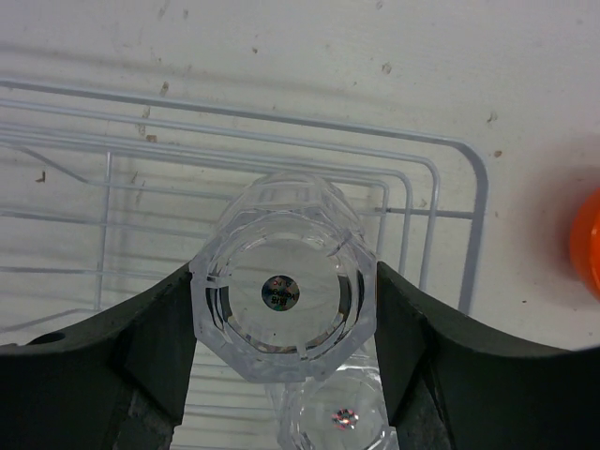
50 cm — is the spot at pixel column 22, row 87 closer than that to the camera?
Yes
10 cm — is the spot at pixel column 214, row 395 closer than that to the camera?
No
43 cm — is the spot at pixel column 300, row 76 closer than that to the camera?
Yes
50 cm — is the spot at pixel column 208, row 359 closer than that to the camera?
Yes
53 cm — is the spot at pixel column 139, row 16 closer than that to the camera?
Yes
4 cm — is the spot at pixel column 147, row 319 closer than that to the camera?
No
